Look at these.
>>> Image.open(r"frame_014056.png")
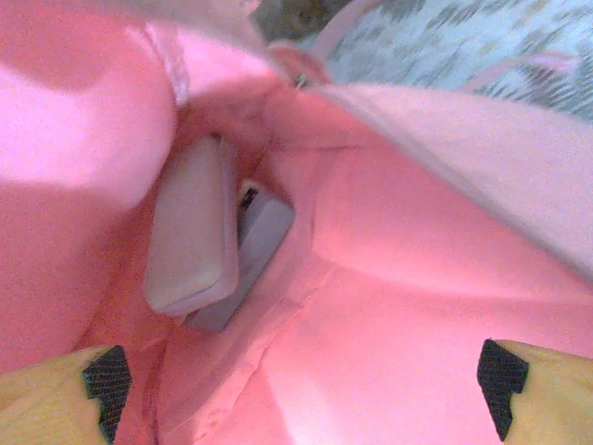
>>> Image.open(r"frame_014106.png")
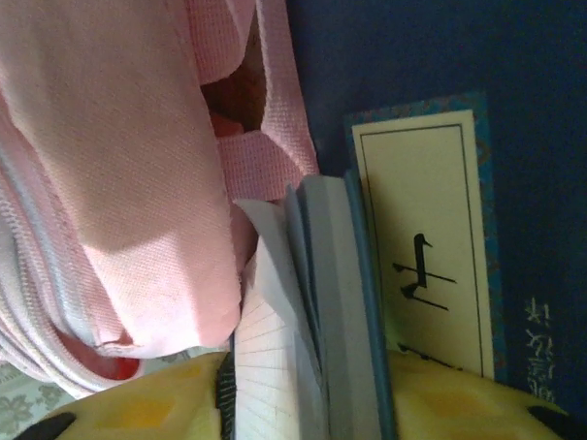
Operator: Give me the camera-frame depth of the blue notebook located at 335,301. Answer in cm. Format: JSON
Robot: {"answer_cm": 6.9}
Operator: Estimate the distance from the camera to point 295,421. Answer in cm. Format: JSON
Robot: {"answer_cm": 6.9}
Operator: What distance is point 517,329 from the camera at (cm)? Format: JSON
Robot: {"answer_cm": 6.5}
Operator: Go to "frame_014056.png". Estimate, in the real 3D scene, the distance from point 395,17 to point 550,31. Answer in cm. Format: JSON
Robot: {"answer_cm": 16.0}
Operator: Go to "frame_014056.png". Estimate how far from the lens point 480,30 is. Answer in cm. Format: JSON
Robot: {"answer_cm": 30.2}
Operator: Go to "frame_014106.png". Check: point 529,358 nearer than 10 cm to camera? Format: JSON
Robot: {"answer": true}
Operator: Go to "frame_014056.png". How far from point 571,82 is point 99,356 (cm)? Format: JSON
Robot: {"answer_cm": 30.7}
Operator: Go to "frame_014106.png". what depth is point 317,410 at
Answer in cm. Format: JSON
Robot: {"answer_cm": 6.6}
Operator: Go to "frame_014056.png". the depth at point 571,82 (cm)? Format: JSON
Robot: {"answer_cm": 24.2}
